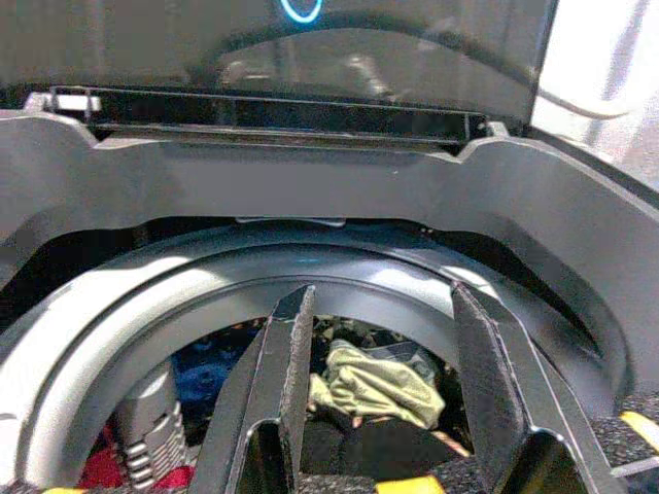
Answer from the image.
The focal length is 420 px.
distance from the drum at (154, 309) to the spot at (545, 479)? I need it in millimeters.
345 mm
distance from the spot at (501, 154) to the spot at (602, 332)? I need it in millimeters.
153 mm
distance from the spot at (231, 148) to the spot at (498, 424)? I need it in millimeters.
281 mm
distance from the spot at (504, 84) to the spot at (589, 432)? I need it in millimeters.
355 mm
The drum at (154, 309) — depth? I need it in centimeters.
35.7 cm
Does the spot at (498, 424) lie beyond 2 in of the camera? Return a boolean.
true
